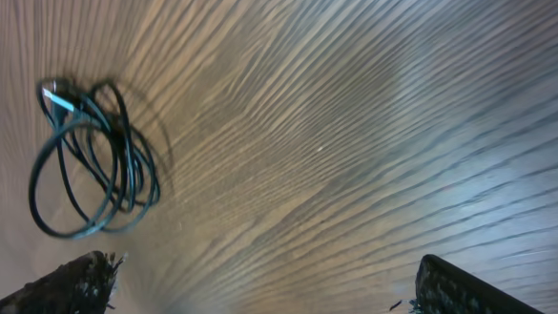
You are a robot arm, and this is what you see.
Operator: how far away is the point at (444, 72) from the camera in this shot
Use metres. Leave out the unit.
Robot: 0.143
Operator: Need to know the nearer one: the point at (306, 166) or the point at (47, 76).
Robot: point at (306, 166)
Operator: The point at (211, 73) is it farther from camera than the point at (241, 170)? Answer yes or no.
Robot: no
